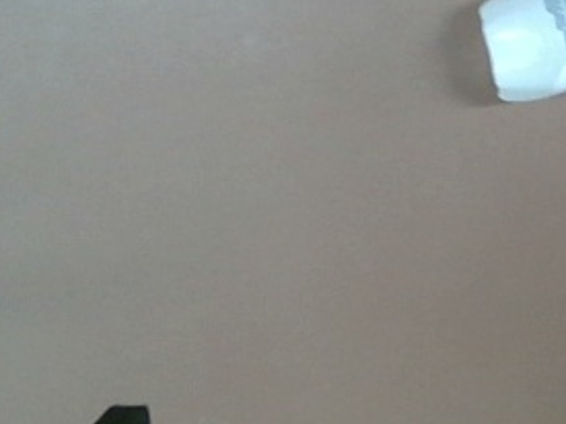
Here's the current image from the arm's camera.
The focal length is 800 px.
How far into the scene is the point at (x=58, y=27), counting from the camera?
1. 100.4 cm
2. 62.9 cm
2.
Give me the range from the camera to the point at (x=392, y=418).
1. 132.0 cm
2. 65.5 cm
2.
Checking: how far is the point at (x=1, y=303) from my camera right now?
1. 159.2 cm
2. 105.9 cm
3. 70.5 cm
3.
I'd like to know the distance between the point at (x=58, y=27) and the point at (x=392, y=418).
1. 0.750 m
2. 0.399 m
2.
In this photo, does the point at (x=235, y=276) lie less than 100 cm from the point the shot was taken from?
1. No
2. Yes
2.
